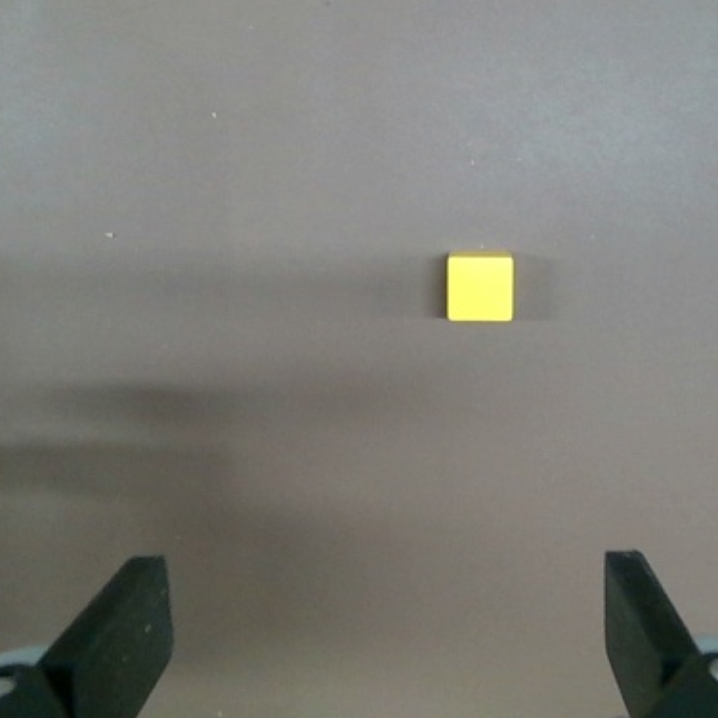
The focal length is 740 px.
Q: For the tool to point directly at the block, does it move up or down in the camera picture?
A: up
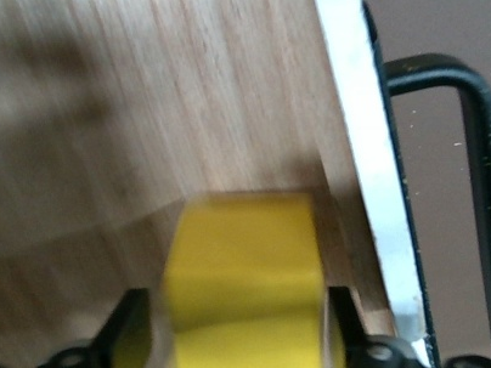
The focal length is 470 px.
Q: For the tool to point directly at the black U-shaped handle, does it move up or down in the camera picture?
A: up
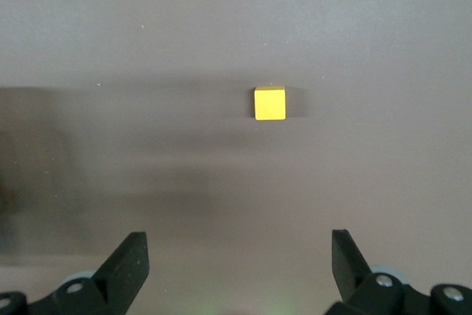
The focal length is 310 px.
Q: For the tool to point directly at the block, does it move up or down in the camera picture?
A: up
